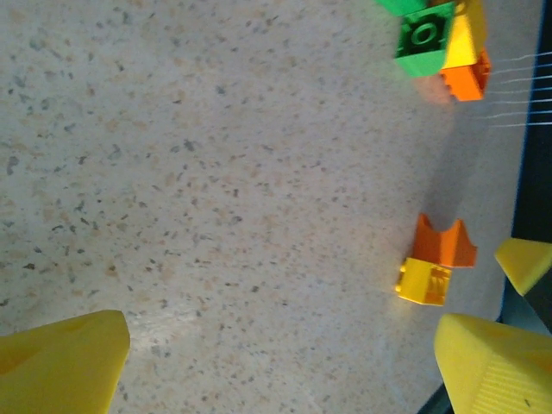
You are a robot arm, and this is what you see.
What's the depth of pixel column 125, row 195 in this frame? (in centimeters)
about 11.3 centimeters
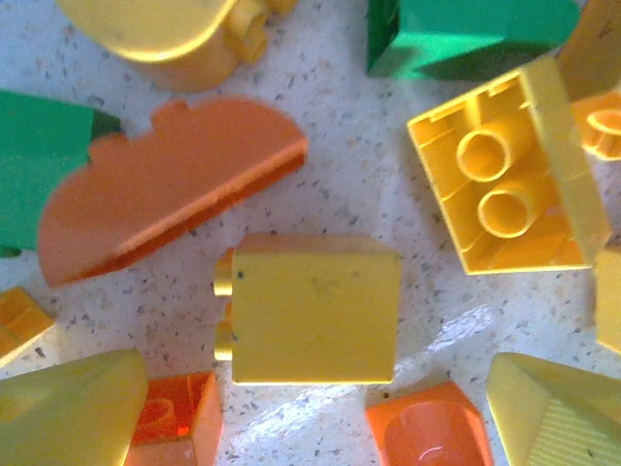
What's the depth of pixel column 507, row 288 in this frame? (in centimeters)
about 12.3 centimeters
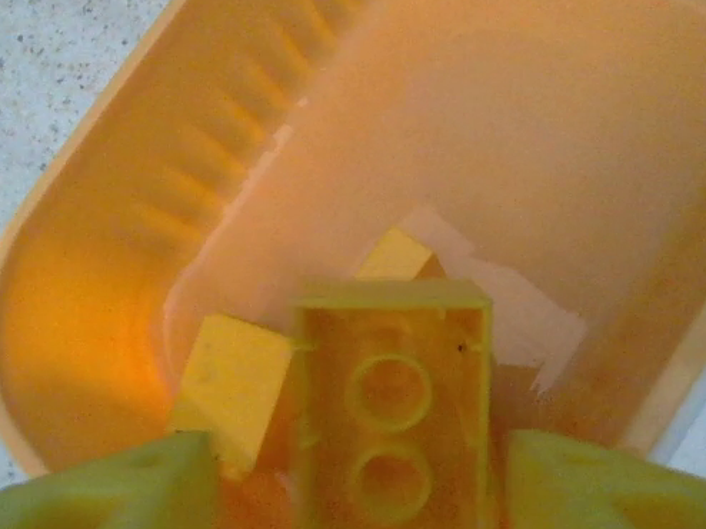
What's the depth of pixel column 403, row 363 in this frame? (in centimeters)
about 10.5 centimeters
